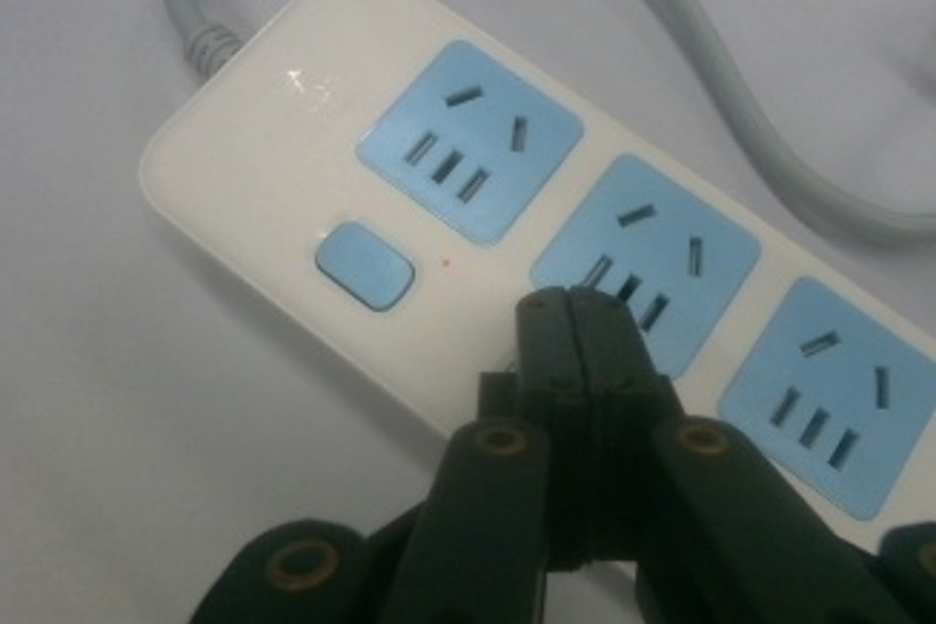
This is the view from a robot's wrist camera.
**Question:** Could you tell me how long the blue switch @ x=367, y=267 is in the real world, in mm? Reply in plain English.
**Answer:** The overall length of the blue switch @ x=367, y=267 works out to 18 mm.

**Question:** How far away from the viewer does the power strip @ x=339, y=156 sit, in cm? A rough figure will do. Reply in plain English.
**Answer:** From the viewpoint of this photo, the power strip @ x=339, y=156 is 12 cm away.

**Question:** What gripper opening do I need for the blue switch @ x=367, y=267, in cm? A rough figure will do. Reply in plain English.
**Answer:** The estimated width of the blue switch @ x=367, y=267 is 1 cm.

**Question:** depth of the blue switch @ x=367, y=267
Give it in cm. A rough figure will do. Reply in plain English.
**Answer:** Measured from the camera, the blue switch @ x=367, y=267 is 12 cm away.

